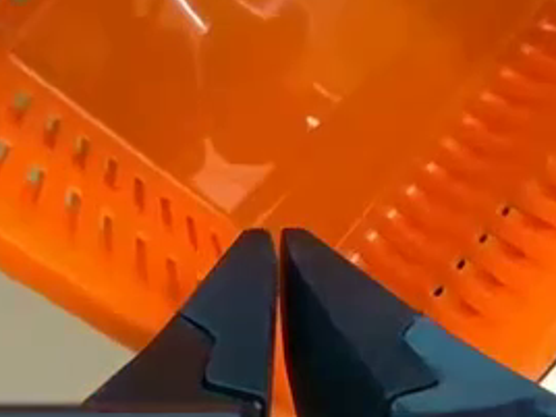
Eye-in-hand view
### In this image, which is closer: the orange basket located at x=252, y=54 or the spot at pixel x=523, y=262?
The spot at pixel x=523, y=262

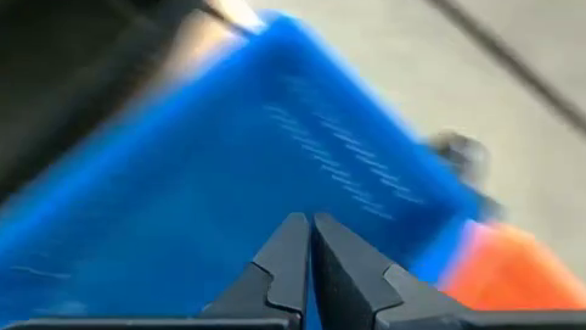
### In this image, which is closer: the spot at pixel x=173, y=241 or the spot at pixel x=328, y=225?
The spot at pixel x=328, y=225

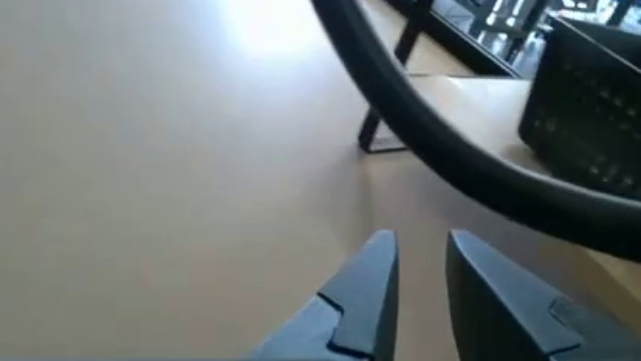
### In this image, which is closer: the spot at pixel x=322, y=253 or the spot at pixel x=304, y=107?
The spot at pixel x=322, y=253

